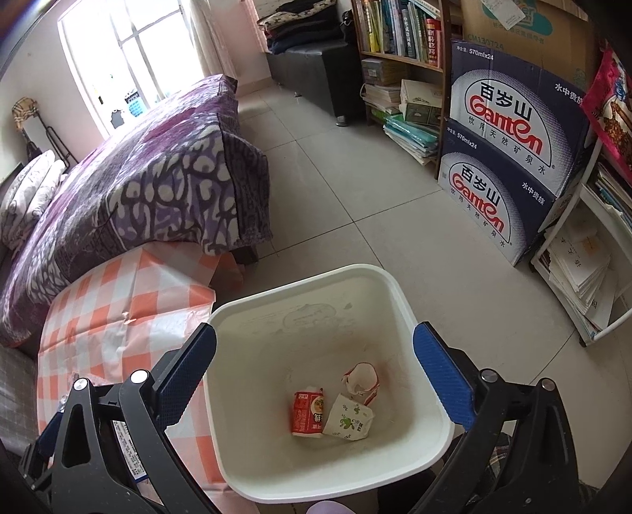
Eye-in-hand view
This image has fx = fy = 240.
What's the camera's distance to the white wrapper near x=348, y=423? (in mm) roughly 346 mm
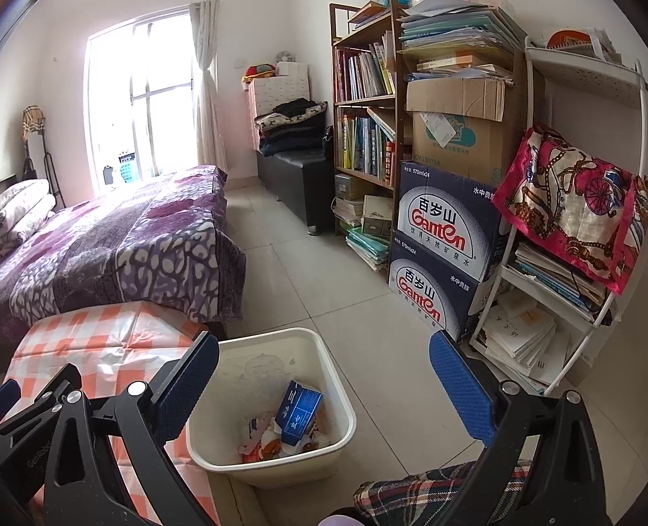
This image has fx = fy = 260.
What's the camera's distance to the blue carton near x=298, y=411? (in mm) roughly 418 mm
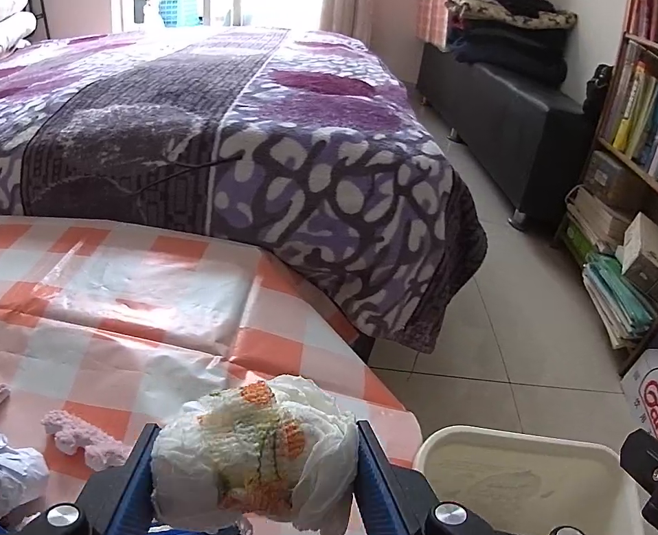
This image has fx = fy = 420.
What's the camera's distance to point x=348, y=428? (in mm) roughly 104 mm
